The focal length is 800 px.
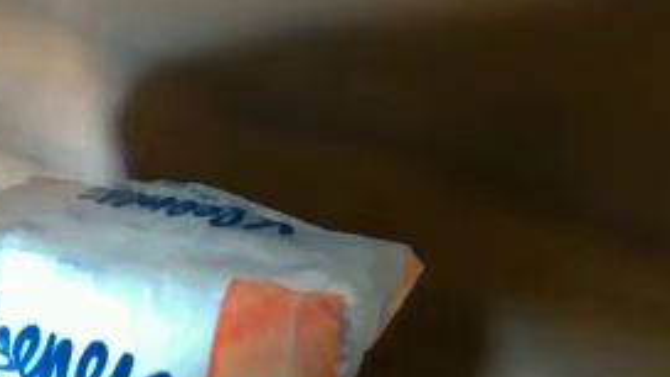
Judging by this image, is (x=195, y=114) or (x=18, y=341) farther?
(x=195, y=114)

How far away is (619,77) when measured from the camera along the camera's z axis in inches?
3.93

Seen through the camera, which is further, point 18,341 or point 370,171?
point 370,171

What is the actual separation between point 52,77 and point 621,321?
81 mm

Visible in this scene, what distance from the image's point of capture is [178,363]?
6.6 cm

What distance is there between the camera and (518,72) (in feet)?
0.331

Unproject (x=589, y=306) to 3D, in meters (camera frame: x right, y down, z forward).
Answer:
(0.031, 0.015, 0.108)

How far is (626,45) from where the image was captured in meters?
0.099

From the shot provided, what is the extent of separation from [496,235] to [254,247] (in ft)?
0.140

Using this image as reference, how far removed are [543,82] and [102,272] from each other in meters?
0.058

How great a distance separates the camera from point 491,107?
102 millimetres

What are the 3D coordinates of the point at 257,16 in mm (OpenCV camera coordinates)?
(-10, -22, 103)

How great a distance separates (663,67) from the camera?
0.324 feet

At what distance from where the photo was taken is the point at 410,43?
0.101m

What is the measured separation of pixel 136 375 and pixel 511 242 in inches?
2.23

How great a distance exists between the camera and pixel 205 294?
0.217 feet

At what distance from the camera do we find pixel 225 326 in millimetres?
66

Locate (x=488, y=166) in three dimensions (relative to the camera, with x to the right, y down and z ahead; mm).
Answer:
(18, -3, 104)

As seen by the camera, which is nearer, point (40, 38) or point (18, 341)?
point (18, 341)

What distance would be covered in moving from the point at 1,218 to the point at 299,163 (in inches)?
1.73
